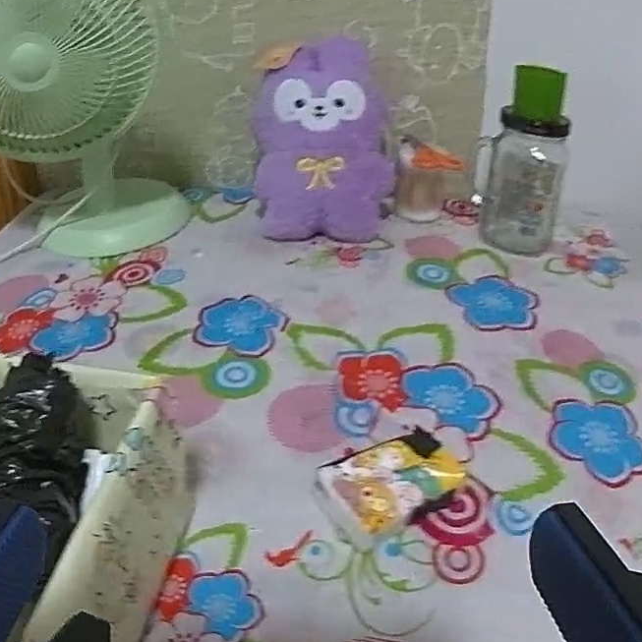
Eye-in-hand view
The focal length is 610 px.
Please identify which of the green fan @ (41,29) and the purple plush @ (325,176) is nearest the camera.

green fan

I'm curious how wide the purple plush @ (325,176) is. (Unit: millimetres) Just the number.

125

